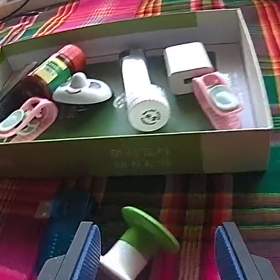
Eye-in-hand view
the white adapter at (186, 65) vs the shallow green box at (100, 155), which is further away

the white adapter

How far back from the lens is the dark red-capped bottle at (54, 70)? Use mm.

242mm

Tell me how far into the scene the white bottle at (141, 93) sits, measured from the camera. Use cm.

20.1cm

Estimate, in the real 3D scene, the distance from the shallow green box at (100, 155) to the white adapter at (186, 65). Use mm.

94mm

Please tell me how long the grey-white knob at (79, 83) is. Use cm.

4.2cm

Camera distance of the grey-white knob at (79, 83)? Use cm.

22.8cm

